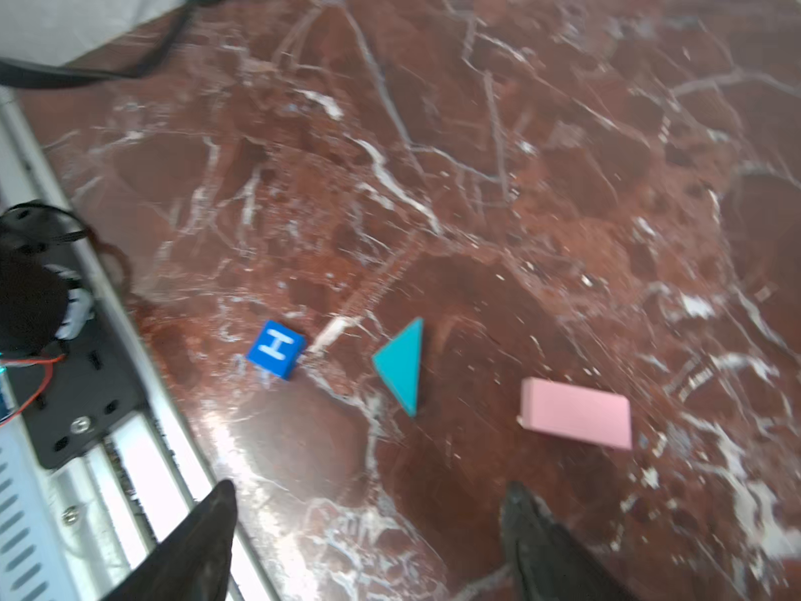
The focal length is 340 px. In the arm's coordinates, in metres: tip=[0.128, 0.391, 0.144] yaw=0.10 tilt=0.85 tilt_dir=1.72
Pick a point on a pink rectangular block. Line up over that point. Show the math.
Pink rectangular block: pixel (575, 412)
Where the gripper would land: (371, 469)
Gap right in the picture ~ 0.131 m
Gap up in the picture ~ 0.031 m
Picture right, in the arm's axes = (cos(yaw), sin(yaw)) = (cos(0.10), sin(0.10)) = (0.995, 0.100)
Picture up, in the arm's axes = (-sin(yaw), cos(yaw)) = (-0.100, 0.995)
Move = gap right * picture right + gap up * picture up = 0.131 * (0.995, 0.100) + 0.031 * (-0.100, 0.995) = (0.127, 0.044) m
New position = tip + move = (0.128, 0.391) + (0.127, 0.044) = (0.255, 0.435) m
Distance to move = sqrt(0.127**2 + 0.044**2) = 0.134 m
Lined up already (within 0.02 m)? 0.134 >= 0.02, so no
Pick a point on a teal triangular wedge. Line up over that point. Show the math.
Teal triangular wedge: pixel (400, 364)
Where the gripper would land: (371, 469)
Gap right in the picture ~ 0.020 m
Gap up in the picture ~ 0.057 m
Picture right, in the arm's axes = (cos(yaw), sin(yaw)) = (cos(0.10), sin(0.10)) = (0.995, 0.100)
Picture up, in the arm's axes = (-sin(yaw), cos(yaw)) = (-0.100, 0.995)
Move = gap right * picture right + gap up * picture up = 0.020 * (0.995, 0.100) + 0.057 * (-0.100, 0.995) = (0.014, 0.059) m
New position = tip + move = (0.128, 0.391) + (0.014, 0.059) = (0.142, 0.450) m
Distance to move = sqrt(0.014**2 + 0.059**2) = 0.061 m
Lined up already (within 0.02 m)? 0.061 >= 0.02, so no
